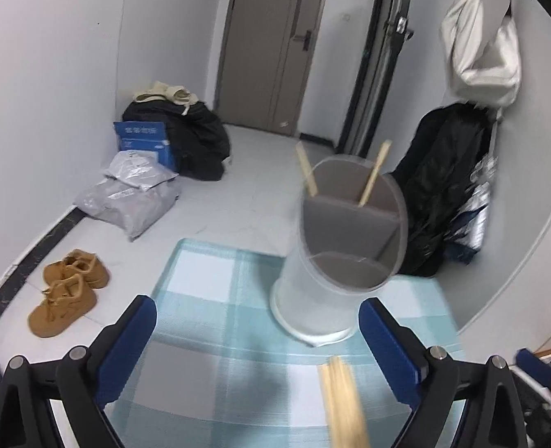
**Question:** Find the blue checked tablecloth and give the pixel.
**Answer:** (215, 280)

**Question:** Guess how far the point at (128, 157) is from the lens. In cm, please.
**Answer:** About 99.5cm

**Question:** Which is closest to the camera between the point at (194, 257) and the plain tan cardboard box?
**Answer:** No plain tan cardboard box visible

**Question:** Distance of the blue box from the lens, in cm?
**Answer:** About 105.6cm

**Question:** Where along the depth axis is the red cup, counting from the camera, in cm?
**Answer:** Not in this picture

